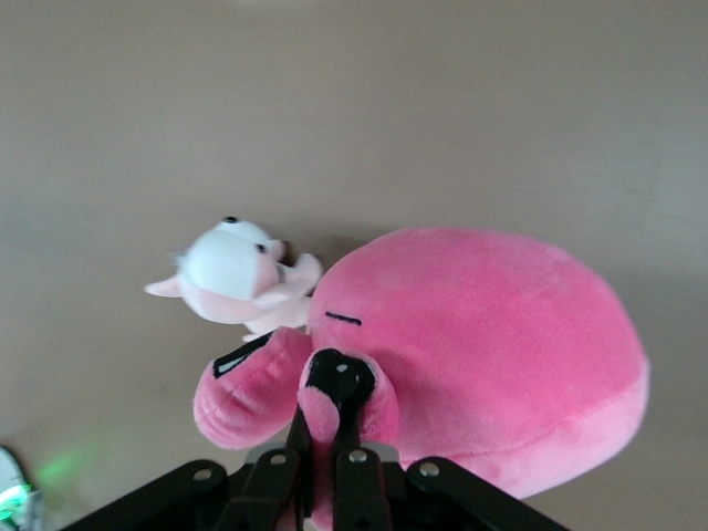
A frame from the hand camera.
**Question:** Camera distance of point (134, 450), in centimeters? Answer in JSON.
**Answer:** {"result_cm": 72.3}

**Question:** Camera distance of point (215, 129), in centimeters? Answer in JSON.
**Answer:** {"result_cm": 59.0}

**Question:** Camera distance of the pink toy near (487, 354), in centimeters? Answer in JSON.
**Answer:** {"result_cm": 17.8}

